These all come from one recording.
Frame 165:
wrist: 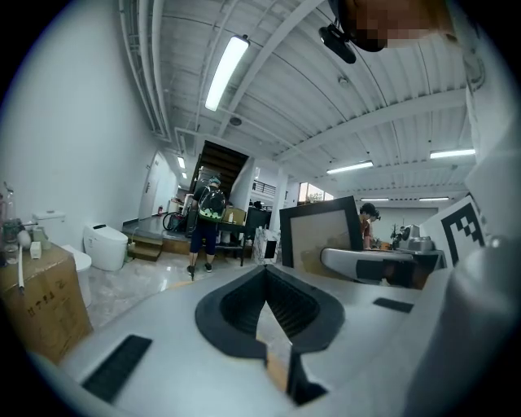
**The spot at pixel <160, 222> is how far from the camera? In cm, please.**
Depth: 304 centimetres.

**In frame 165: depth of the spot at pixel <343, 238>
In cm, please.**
Its depth is about 13 centimetres.

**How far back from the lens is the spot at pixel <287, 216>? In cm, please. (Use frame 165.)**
The camera is 18 centimetres from the spot at pixel <287, 216>.

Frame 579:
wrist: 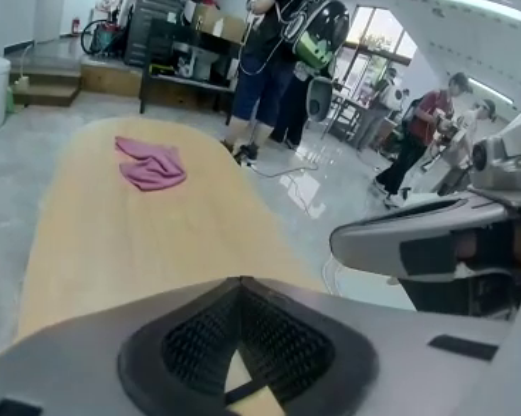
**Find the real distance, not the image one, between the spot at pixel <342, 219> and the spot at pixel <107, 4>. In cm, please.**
approx 744 centimetres

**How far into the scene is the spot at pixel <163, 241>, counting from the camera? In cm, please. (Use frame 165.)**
Depth: 195 centimetres.

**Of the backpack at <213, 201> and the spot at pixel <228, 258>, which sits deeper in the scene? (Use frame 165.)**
the spot at pixel <228, 258>

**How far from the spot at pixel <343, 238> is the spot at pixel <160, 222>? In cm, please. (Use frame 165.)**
roughly 436 centimetres

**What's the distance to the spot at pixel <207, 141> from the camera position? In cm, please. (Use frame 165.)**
Around 267 centimetres.

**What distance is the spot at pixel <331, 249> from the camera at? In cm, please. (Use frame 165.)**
13 centimetres, roughly.

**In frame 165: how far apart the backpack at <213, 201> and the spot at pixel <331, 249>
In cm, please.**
I'd say 161 centimetres.

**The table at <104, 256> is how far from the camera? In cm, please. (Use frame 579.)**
Looks like 28 centimetres.

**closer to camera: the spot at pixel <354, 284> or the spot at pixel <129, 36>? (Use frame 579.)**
The spot at pixel <354, 284> is closer.

